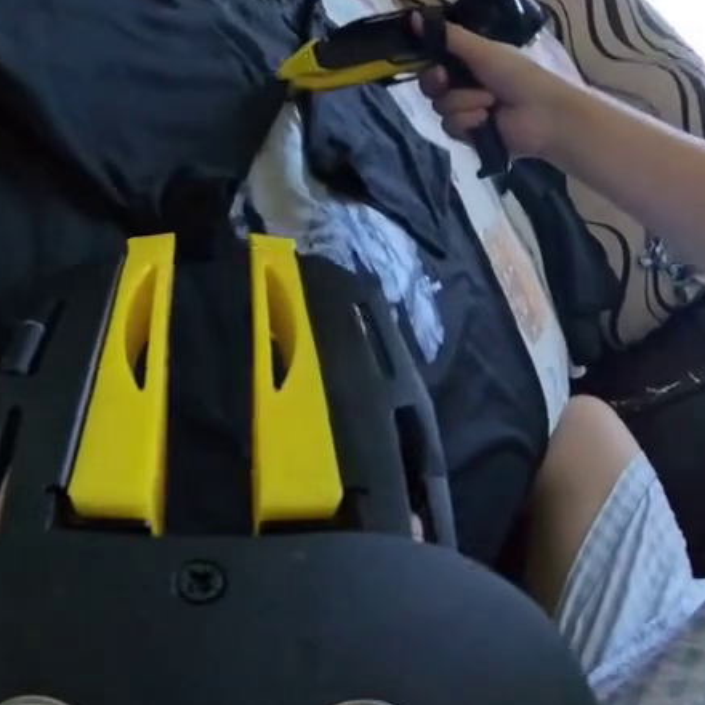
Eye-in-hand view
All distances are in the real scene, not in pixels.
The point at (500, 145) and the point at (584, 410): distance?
About 43.0cm, straight-line.
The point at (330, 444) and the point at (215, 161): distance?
About 18.5cm, straight-line.
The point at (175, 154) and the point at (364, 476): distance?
About 18.5cm, straight-line.
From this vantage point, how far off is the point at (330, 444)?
It's about 7.7cm away.
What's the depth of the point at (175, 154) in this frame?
I'd estimate 19.0cm.
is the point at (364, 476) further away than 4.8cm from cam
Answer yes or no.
Yes.
